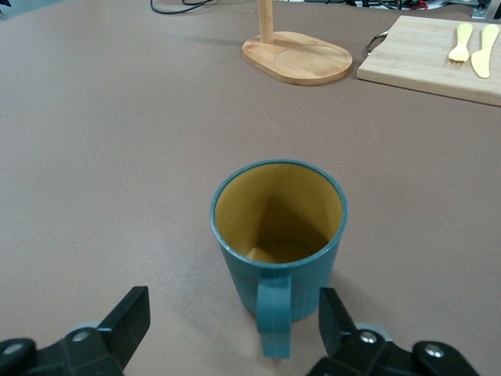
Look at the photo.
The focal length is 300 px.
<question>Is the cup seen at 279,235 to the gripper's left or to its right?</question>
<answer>Right</answer>
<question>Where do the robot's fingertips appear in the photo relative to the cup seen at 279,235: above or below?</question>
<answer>Below</answer>
